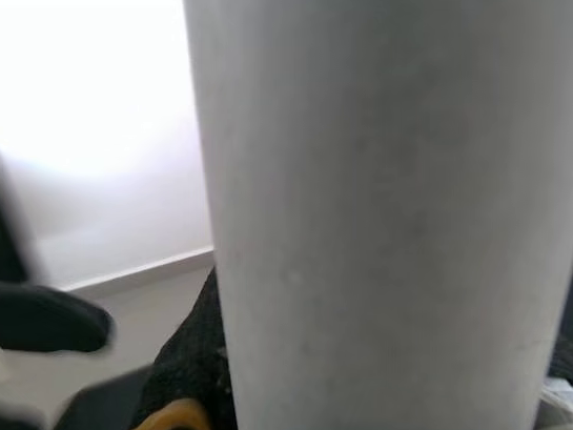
Is the separation between the leg near (390, 211) and the camera under 7.8 cm? Write 1 for yes and 0 for no.
Answer: 1
Please tell me the depth of the point at (309, 34) as seen from the camera.
Answer: 4.6 cm
Where along the depth axis is the point at (74, 321), counting from the camera?
Answer: 16.7 cm
Is the point at (395, 286) in excess of 3 cm from the lens? Write 1 for yes and 0 for no.
Answer: 1
How far is it from the leg near (390, 211) over to the point at (395, 286)?
Answer: 1.0 cm
What's the range from the camera to the point at (307, 257)?
Answer: 5.3 cm
Find the depth of the point at (370, 196).
Answer: 4.9 cm
